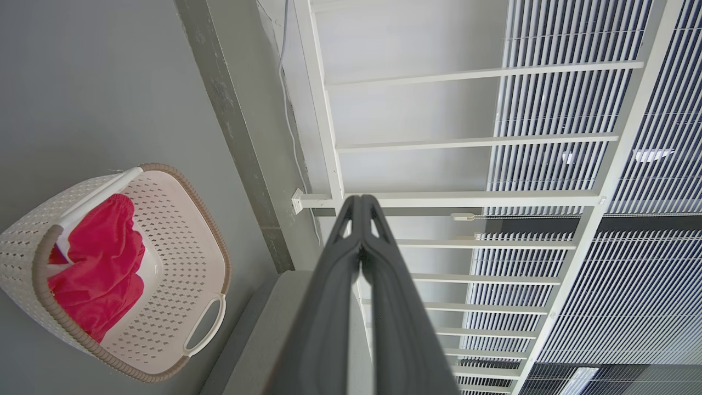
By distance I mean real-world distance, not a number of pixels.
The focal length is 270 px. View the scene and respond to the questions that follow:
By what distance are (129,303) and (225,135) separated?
0.468 meters

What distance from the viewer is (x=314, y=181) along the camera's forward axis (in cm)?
121.1

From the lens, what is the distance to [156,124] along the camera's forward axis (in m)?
0.521

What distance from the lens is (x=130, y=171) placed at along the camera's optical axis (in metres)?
0.328

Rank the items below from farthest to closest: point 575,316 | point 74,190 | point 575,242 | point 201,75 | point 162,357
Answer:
1. point 575,316
2. point 575,242
3. point 201,75
4. point 162,357
5. point 74,190

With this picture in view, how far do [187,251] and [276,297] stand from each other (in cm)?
30.3

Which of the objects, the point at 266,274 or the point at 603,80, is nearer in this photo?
the point at 603,80

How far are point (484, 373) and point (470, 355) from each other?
14.2 centimetres

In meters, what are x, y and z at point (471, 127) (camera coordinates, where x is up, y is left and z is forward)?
(0.227, -0.450, 0.996)

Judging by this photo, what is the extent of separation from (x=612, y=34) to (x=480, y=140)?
38.3cm

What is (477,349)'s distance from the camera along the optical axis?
127.1 centimetres

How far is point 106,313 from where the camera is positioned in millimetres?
334

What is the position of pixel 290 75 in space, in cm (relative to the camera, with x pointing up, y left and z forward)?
(41.6, 22.3, 98.8)

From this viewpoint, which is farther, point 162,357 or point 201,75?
point 201,75

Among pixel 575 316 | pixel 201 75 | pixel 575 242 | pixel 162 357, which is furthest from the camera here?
pixel 575 316

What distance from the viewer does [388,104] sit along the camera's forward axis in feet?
3.273

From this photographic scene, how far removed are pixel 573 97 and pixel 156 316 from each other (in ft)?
3.523

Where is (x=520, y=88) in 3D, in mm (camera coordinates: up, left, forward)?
(264, -448, 699)

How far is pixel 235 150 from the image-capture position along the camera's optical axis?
741 mm

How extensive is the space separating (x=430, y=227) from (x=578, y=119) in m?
0.660

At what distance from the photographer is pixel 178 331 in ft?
1.431

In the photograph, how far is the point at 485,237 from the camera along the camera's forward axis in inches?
41.24

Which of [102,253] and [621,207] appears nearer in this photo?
[102,253]
